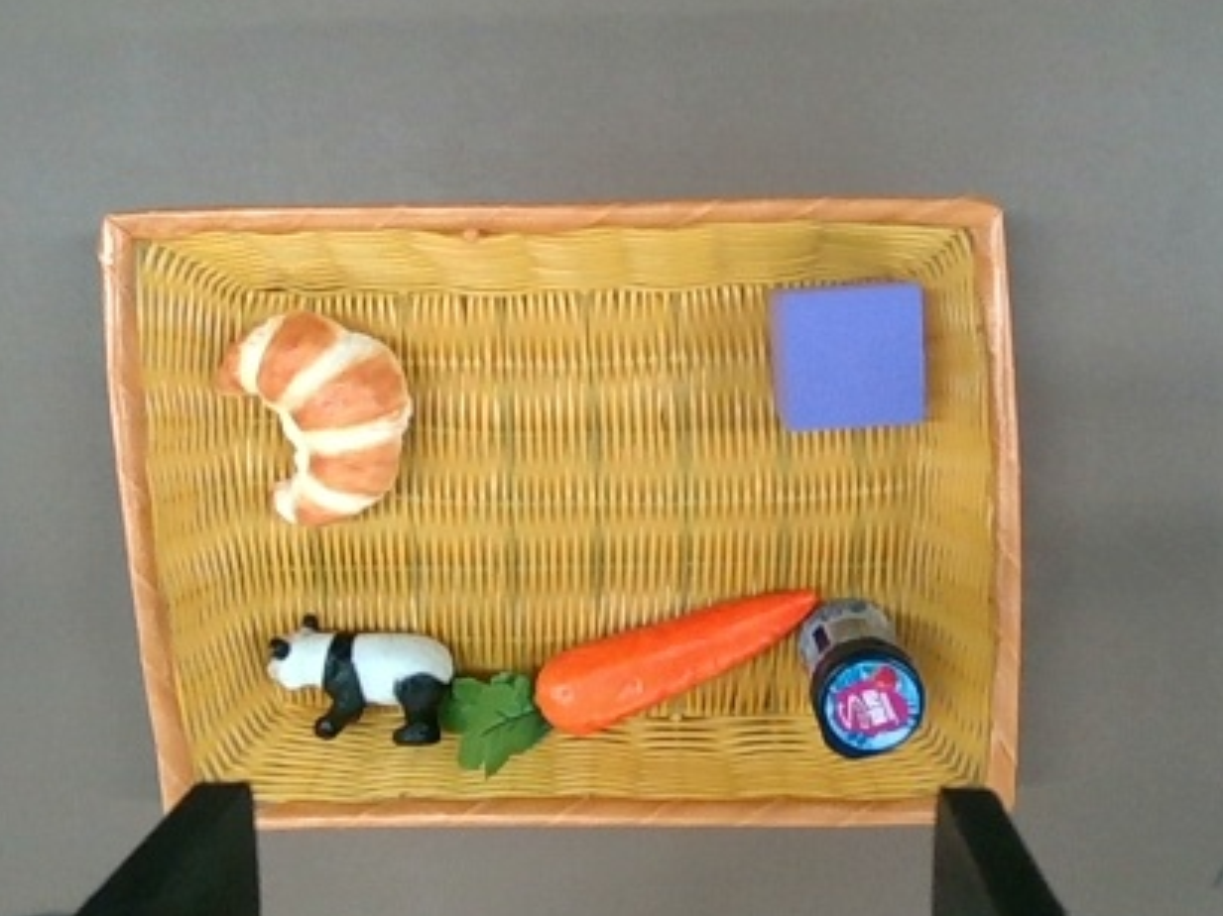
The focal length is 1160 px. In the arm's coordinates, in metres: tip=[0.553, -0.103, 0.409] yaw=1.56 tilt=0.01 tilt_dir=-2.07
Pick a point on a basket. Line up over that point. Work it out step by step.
Basket: pixel (602, 474)
Where the gripper would land: (652, 476)
Error right in the image ≈ -0.025 m
Error up in the image ≈ 0.002 m
Image right, in the arm's axes = (cos(yaw), sin(yaw)) = (cos(1.56), sin(1.56)) = (0.011, 1.000)
Image up, in the arm's axes = (-sin(yaw), cos(yaw)) = (-1.000, 0.011)
Move = error right · image right + error up · image up = -0.025 · (0.011, 1.000) + 0.002 · (-1.000, 0.011) = (-0.002, -0.025) m
Goal = tip + move = (0.553, -0.103) + (-0.002, -0.025) = (0.551, -0.128) m
Length of the move = √((-0.002)² + (-0.025)²) = 0.025 m
Already lined up (within 0.02 m)? 0.025 ≥ 0.02, so no
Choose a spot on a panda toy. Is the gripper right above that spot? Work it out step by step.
Panda toy: pixel (370, 667)
Where the gripper would land: (652, 476)
Error right in the image ≈ -0.137 m
Error up in the image ≈ -0.085 m
Image right, in the arm's axes = (cos(yaw), sin(yaw)) = (cos(1.56), sin(1.56)) = (0.011, 1.000)
Image up, in the arm's axes = (-sin(yaw), cos(yaw)) = (-1.000, 0.011)
Move = error right · image right + error up · image up = -0.137 · (0.011, 1.000) + (-0.085) · (-1.000, 0.011) = (0.083, -0.138) m
Goal = tip + move = (0.553, -0.103) + (0.083, -0.138) = (0.636, -0.241) m
Length of the move = √(0.083² + (-0.138)²) = 0.161 m
Lined up (within 0.02 m)? 0.161 ≥ 0.02, so no
